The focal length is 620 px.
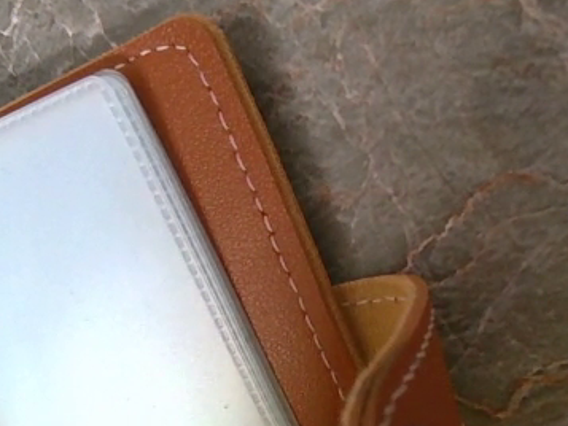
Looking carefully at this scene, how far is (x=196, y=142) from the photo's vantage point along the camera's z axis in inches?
3.26

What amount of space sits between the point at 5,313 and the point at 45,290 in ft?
0.037

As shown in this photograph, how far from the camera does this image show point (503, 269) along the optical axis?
0.251 ft

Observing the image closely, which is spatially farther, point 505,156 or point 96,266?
point 96,266

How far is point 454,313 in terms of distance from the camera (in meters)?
0.081

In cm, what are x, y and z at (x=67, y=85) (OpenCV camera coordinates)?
(-2.9, -1.7, 8.7)

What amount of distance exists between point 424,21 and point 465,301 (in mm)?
36

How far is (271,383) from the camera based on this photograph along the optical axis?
0.286 feet

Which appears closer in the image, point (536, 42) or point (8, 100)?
point (536, 42)

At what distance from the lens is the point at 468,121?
7.4 cm

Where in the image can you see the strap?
(395, 396)

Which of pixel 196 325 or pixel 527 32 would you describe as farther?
pixel 196 325

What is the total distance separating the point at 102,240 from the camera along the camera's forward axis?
3.59 inches

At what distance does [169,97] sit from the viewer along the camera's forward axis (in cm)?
8.3

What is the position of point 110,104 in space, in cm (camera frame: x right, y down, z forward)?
(-2.2, -1.4, 8.4)

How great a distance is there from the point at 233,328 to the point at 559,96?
5.2cm

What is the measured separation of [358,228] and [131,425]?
1.93 inches

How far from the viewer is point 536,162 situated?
0.234 ft
